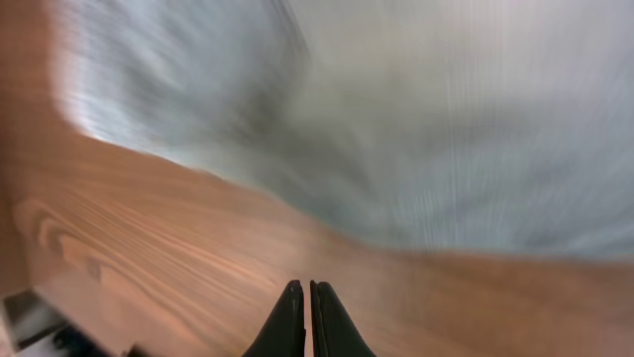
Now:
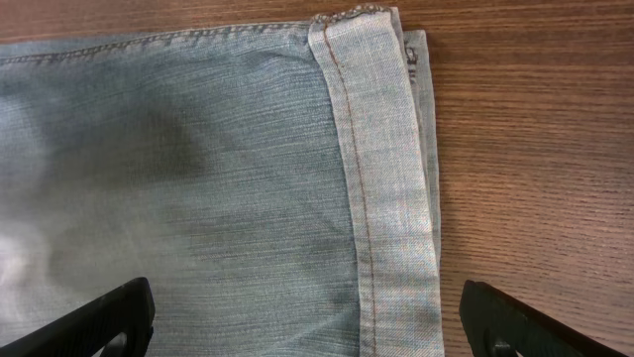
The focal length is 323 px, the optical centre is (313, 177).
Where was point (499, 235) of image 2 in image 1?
out of view
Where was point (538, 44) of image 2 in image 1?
out of view
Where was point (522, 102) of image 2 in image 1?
out of view
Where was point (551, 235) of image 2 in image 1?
out of view
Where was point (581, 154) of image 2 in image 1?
out of view
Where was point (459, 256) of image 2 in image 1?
out of view
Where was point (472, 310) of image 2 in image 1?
on the gripper
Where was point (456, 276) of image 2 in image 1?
out of view
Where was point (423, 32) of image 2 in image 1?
out of view
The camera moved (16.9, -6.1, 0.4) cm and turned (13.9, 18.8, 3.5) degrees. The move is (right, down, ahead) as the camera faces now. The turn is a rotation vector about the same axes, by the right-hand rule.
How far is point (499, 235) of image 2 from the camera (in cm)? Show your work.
Same point in image 1: out of view, so can't triangulate
Estimated depth ≈ 14.3 cm
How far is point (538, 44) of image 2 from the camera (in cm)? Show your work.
Same point in image 1: out of view, so can't triangulate
Estimated depth ≈ 13.8 cm
